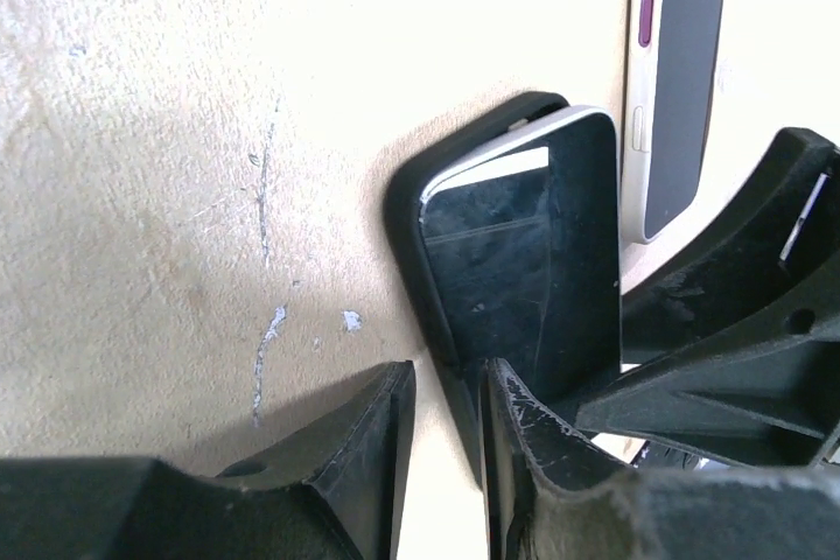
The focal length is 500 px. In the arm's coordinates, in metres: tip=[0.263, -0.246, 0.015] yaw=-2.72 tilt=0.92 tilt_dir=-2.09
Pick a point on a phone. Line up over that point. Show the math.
Phone: at (673, 26)
Where the gripper would land: (442, 367)
Error right in the picture ≈ 0.125 m
Error up in the picture ≈ 0.104 m
Picture right, in the arm's axes = (cos(yaw), sin(yaw)) = (cos(-2.72), sin(-2.72)) = (-0.912, -0.409)
Picture up, in the arm's axes = (-sin(yaw), cos(yaw)) = (0.409, -0.912)
Move = error right · picture right + error up · picture up = 0.125 · (-0.912, -0.409) + 0.104 · (0.409, -0.912) = (-0.071, -0.146) m
New position = tip + move = (0.263, -0.246) + (-0.071, -0.146) = (0.192, -0.392) m
Distance to move = √((-0.071)² + (-0.146)²) = 0.162 m
Lined up already (within 0.02 m)? 0.162 ≥ 0.02, so no
